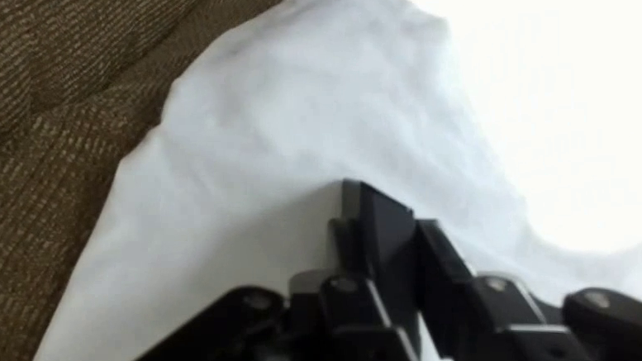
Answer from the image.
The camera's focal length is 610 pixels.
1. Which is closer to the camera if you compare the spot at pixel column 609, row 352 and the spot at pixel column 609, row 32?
the spot at pixel column 609, row 352
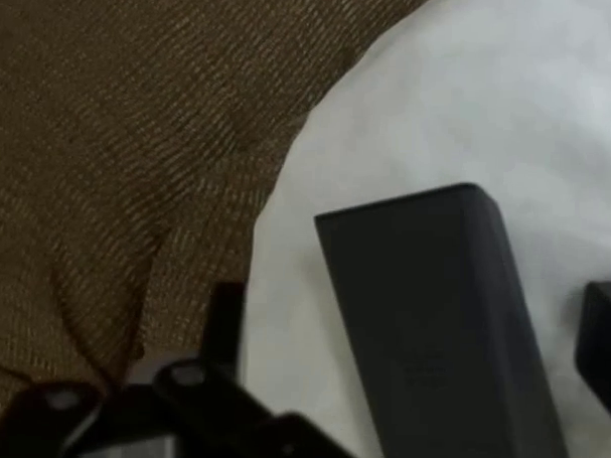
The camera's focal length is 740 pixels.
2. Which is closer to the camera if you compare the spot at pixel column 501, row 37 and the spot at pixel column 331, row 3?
the spot at pixel column 501, row 37
